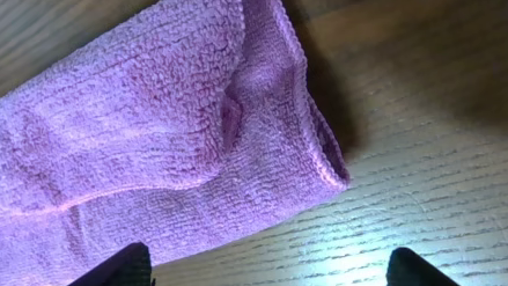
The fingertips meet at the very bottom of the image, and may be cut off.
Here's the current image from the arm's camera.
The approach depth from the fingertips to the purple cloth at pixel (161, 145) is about 6.5 cm.
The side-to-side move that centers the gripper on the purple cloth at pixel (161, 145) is 4.3 cm to the left.
